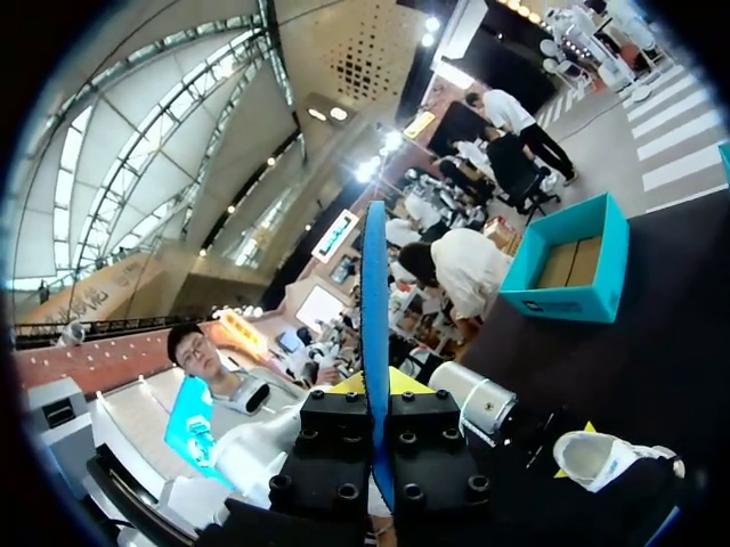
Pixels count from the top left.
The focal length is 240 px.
the point at (224, 254) range from camera (m):
5.40
the point at (516, 342) range from camera (m):
0.66
the point at (317, 295) range from camera (m):
6.70
the point at (524, 221) range from camera (m):
2.69
